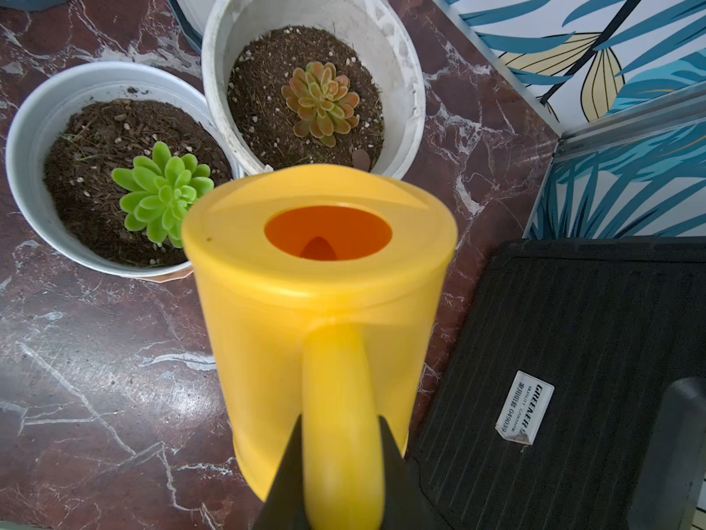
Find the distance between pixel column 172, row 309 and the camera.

30.4 cm

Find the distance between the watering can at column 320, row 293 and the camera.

7.0 cm

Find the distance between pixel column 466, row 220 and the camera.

45.3 cm

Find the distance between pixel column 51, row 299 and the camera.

26.5 cm

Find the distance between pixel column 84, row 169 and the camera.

19.8 cm

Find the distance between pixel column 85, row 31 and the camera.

26.6 cm

